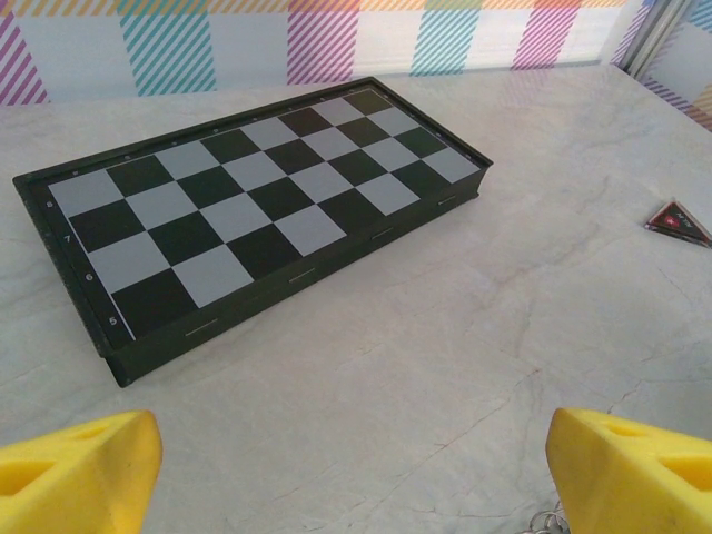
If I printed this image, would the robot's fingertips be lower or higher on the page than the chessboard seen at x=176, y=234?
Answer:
lower
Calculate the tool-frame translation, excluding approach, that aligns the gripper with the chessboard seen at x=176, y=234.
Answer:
123 millimeters left / 41 millimeters down
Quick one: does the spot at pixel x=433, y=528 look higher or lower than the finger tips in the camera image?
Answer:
lower
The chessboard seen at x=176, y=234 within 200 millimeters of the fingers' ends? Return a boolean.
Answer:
false
